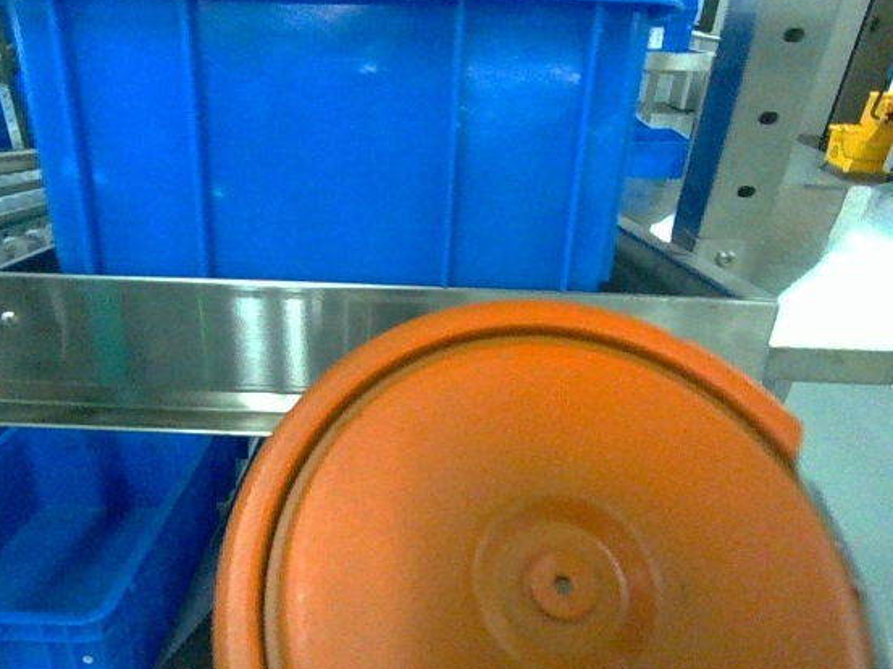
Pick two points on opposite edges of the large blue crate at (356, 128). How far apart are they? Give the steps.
Actual size ≈ 33.1 cm
Opposite edges: (33, 128), (632, 128)
Apparent size = 632 - 33 = 599 px
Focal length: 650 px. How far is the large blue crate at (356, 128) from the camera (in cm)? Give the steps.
Depth = focal length · actual size / apparent size = 650 · 33.1 / 599 = 35.9 cm
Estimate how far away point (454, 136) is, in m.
0.339
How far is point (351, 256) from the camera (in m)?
0.373
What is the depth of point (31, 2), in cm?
32.7
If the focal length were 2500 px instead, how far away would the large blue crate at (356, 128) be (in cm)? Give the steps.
Depth = focal length · actual size / apparent size = 2500 · 33.1 / 599 = 138.1 cm
